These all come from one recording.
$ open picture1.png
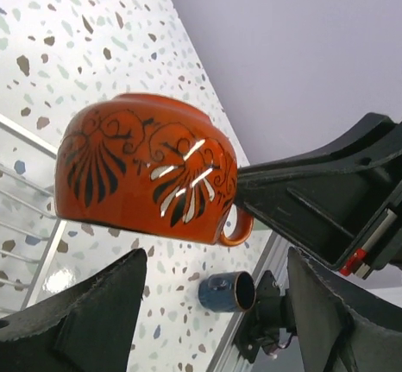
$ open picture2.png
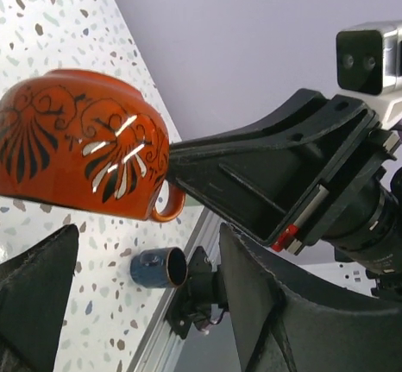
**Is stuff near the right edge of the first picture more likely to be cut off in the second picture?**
no

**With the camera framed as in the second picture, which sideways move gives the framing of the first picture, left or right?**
left

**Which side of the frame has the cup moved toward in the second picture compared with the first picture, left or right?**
left

